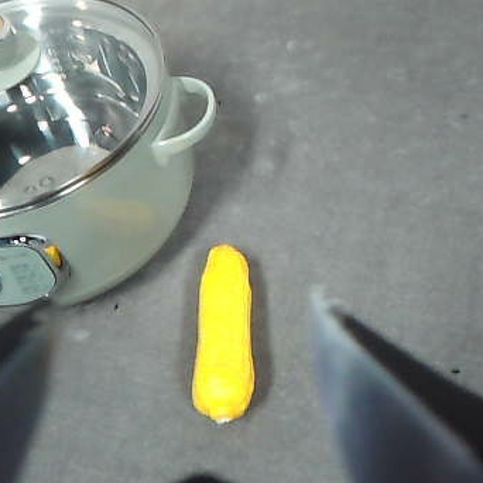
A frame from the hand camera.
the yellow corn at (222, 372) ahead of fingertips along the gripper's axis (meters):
0.226
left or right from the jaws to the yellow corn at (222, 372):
right
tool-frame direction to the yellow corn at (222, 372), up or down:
down
